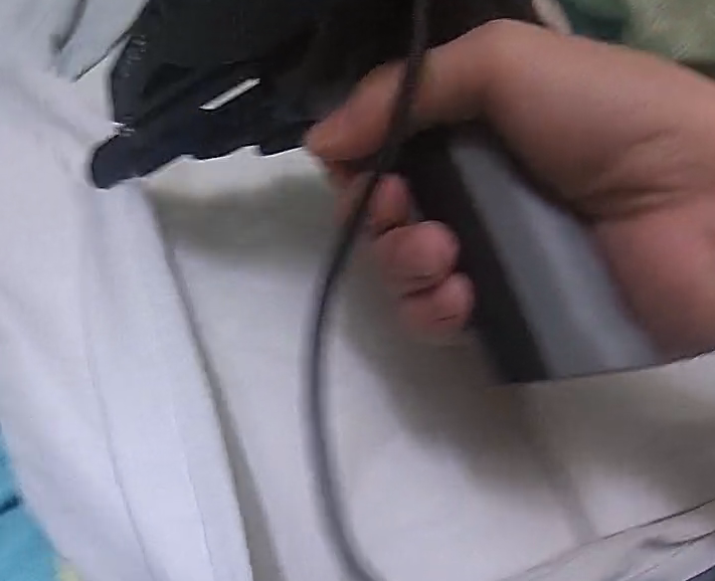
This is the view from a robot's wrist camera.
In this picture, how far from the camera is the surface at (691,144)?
6.6 inches
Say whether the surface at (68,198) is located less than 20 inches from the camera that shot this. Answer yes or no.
Yes
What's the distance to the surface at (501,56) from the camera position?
7.6 inches
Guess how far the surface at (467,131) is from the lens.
8.3 inches
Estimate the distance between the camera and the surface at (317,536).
9.4 inches
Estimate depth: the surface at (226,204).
14.0 inches
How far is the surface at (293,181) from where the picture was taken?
14.7 inches
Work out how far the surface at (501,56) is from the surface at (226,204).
7.6 inches
